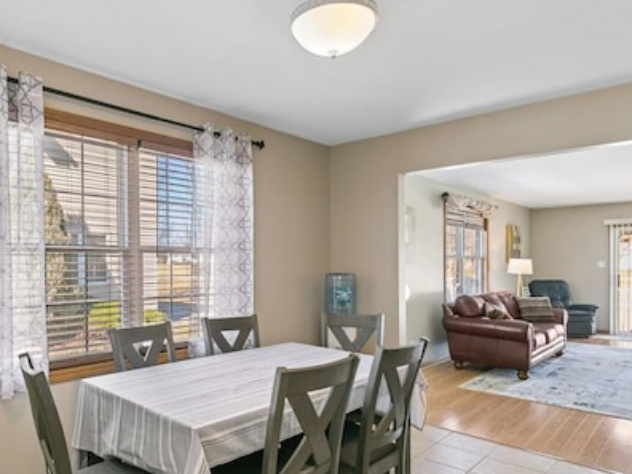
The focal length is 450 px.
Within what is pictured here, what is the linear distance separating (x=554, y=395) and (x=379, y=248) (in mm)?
2379

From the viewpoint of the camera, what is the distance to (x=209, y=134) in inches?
135

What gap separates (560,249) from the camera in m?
10.1

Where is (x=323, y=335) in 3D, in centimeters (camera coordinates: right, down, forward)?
(4, 102, 463)

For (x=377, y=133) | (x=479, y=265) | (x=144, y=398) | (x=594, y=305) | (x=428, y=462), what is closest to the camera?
(x=144, y=398)

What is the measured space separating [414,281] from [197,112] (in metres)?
3.79

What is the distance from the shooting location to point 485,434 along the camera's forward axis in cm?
379

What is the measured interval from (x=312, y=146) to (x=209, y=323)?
2.35m

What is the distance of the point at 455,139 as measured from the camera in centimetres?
413

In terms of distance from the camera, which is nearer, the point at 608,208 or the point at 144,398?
the point at 144,398

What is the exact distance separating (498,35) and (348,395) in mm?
2068

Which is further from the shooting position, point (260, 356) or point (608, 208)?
point (608, 208)

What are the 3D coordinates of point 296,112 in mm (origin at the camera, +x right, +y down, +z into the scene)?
(-194, -1013, 3780)

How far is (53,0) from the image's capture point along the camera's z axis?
1.99 metres

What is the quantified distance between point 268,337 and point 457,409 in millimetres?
1909

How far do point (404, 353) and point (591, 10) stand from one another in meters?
1.86

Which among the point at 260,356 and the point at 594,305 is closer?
the point at 260,356

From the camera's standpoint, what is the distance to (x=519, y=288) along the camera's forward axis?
9.43m

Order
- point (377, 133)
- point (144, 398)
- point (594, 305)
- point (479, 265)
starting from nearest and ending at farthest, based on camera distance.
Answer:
point (144, 398)
point (377, 133)
point (479, 265)
point (594, 305)

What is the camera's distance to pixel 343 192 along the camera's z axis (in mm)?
4807

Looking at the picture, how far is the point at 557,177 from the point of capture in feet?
22.3

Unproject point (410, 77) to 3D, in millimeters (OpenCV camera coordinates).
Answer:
(581, -1028, 3144)

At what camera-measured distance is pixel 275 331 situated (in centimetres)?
407
